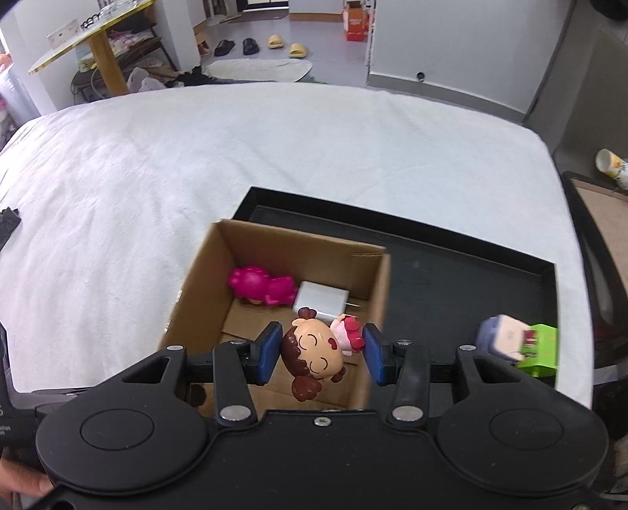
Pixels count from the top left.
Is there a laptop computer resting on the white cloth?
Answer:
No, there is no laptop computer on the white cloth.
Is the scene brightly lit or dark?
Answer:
The scene is brightly lit.
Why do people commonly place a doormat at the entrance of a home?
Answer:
A doormat allows people to wipe dirt and moisture from their shoes before they enter.
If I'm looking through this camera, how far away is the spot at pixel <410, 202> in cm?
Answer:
Around 37.6 cm.
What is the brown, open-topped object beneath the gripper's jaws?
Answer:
It is a cardboard box.
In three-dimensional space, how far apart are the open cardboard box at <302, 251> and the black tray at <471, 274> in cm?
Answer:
Around 20.7 cm.
